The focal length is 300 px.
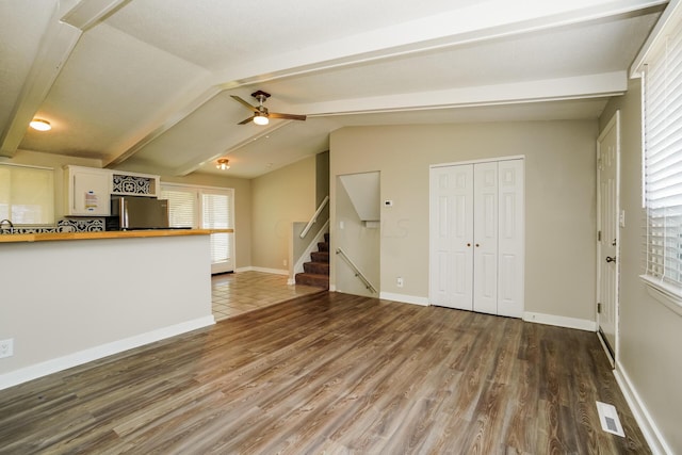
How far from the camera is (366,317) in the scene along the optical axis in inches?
156

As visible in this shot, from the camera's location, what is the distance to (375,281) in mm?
5172

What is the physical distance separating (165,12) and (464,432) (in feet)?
11.0

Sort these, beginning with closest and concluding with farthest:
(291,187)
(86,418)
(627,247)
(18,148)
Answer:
(86,418) → (627,247) → (18,148) → (291,187)

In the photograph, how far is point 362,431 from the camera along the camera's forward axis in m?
1.78

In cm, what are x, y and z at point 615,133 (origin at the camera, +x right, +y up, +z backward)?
(231, 79, -255)

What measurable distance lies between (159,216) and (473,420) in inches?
213

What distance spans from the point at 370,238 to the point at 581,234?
2.89 m

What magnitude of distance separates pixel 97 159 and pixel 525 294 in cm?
669

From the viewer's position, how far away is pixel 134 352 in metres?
2.85

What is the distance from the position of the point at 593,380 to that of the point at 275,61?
364 cm

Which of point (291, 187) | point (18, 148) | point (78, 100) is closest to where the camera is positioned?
point (78, 100)

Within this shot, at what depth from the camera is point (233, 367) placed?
8.41 ft

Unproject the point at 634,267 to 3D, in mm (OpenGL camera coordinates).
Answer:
(2071, -286, -2141)

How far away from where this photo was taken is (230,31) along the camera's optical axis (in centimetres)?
230

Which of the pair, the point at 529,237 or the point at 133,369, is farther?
the point at 529,237

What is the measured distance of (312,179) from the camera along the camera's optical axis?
271 inches

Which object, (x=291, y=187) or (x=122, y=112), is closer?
(x=122, y=112)

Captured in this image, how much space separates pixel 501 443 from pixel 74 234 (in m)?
3.41

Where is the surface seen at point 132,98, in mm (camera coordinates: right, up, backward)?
(-2393, 1481, -3484)

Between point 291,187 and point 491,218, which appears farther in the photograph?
point 291,187

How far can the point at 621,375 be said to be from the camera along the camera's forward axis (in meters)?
2.27

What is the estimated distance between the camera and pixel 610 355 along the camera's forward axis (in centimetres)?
272
